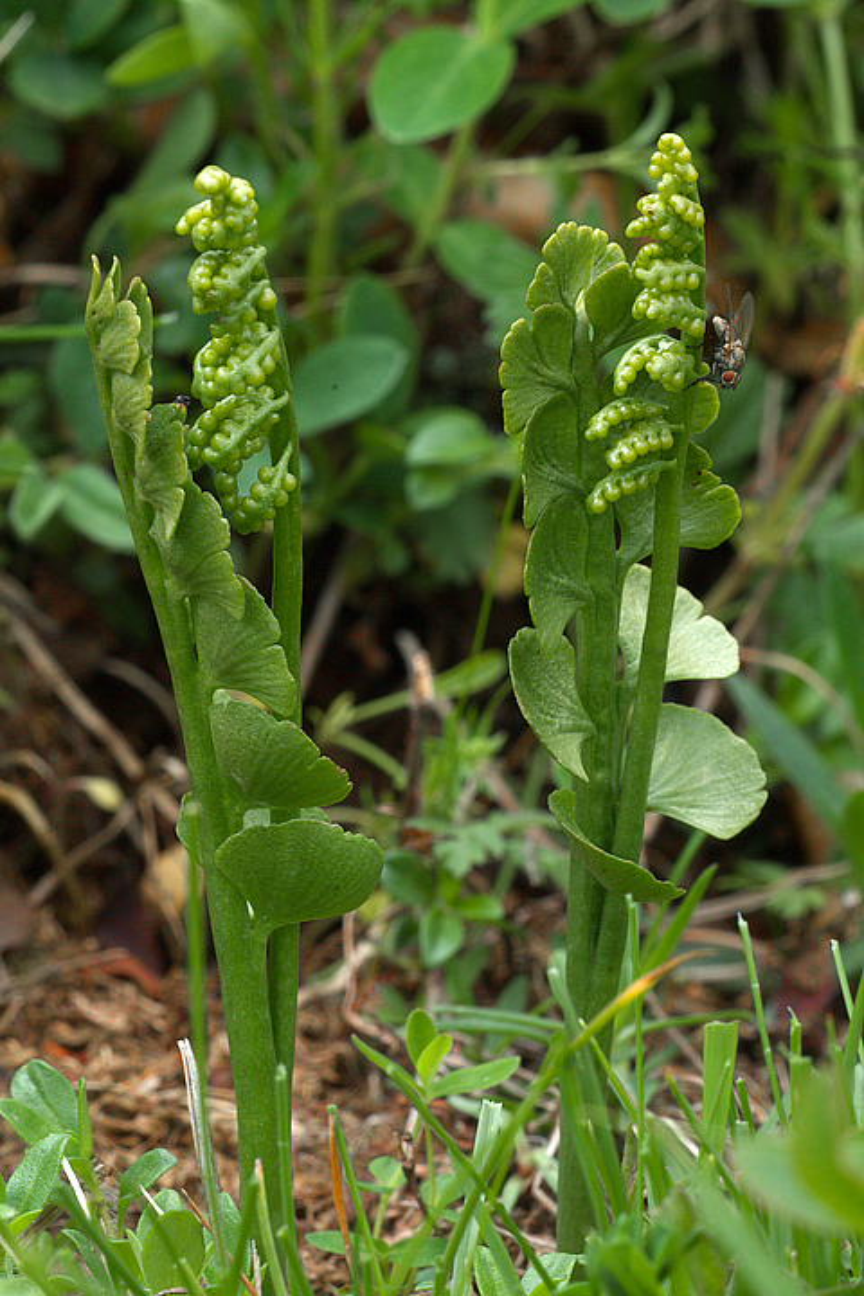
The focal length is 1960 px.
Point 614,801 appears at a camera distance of 5.7 inches.
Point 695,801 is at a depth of 5.8 inches.
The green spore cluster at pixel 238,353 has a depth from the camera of 5.2 inches.
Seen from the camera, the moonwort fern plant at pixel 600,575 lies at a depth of 5.5 inches.
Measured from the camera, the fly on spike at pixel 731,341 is 5.5 inches away.
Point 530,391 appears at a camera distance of 5.4 inches.
